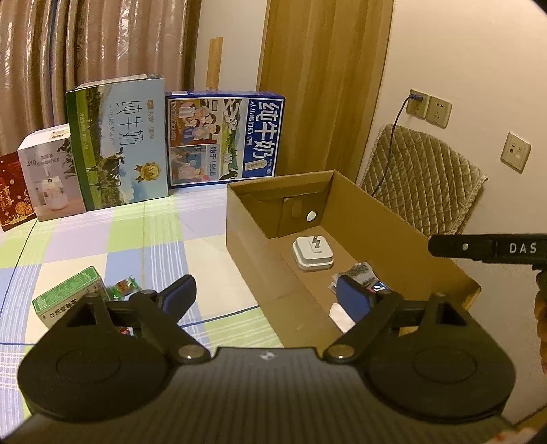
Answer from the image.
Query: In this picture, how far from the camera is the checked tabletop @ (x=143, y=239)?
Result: about 44.1 centimetres
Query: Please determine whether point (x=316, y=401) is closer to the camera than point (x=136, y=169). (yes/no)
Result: yes
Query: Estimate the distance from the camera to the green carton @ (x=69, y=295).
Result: about 25.1 centimetres
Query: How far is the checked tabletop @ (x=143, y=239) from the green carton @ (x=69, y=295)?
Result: about 20.2 centimetres
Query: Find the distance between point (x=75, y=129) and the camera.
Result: about 37.2 centimetres
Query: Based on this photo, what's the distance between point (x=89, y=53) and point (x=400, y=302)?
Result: about 152.1 centimetres
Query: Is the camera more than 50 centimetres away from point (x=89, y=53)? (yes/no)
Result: yes
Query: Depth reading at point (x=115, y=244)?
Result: about 41.6 centimetres
